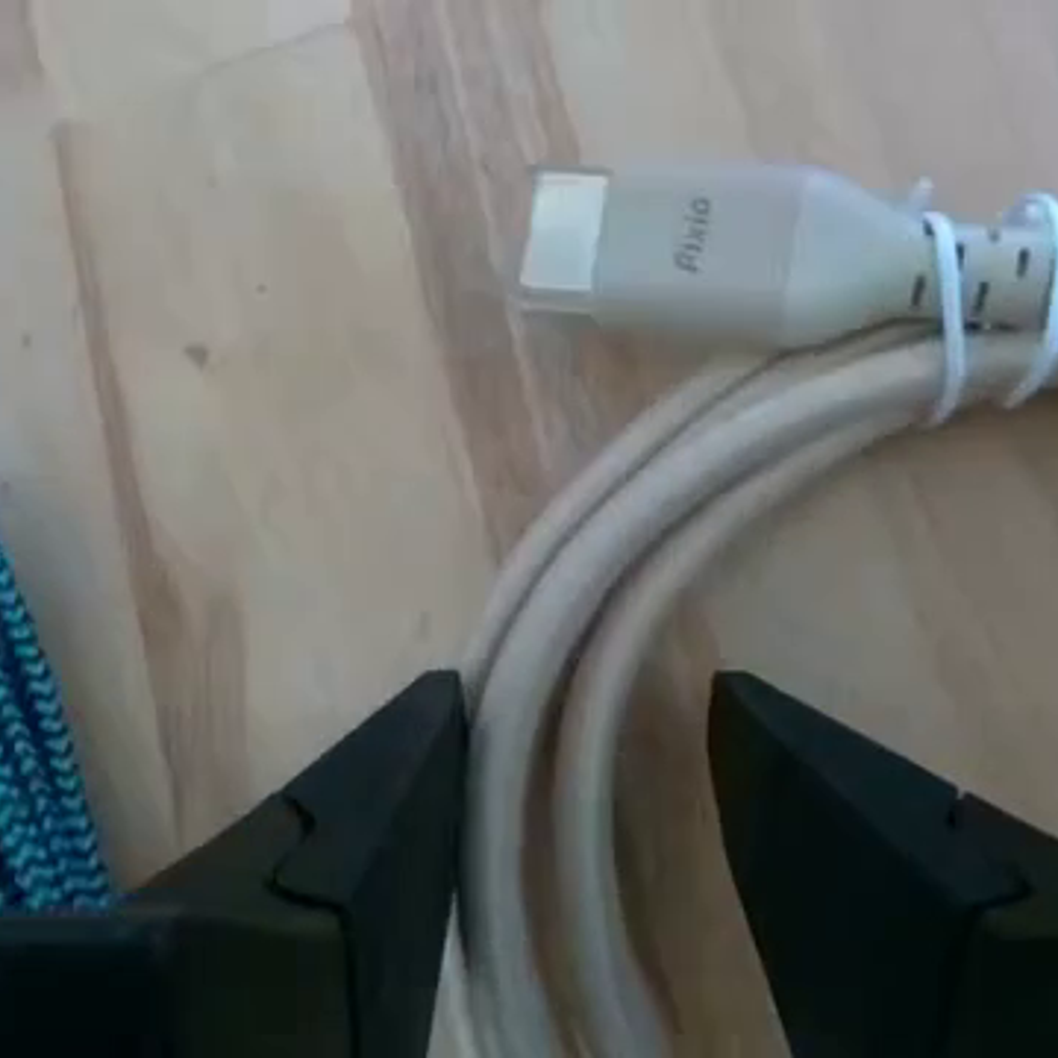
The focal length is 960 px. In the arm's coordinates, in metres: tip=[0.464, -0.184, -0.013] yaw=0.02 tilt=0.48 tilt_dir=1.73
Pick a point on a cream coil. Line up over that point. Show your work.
Cream coil: pixel (574, 794)
Where the gripper would land: (580, 705)
Offset right in the image: about -0.001 m
Offset up in the image: about -0.009 m
Image right, in the arm's axes = (cos(yaw), sin(yaw)) = (cos(0.02), sin(0.02)) = (1.000, 0.020)
Image up, in the arm's axes = (-sin(yaw), cos(yaw)) = (-0.020, 1.000)
Move = offset right * image right + offset up * image up = -0.001 * (1.000, 0.020) + (-0.009) * (-0.020, 1.000) = (-0.001, -0.009) m
New position = tip + move = (0.464, -0.184) + (-0.001, -0.009) = (0.463, -0.193) m
Distance to move = sqrt((-0.001)^2 + (-0.009)^2) = 0.009 m
Lined up before the move (within 0.02 m)? 0.009 < 0.02, so yes
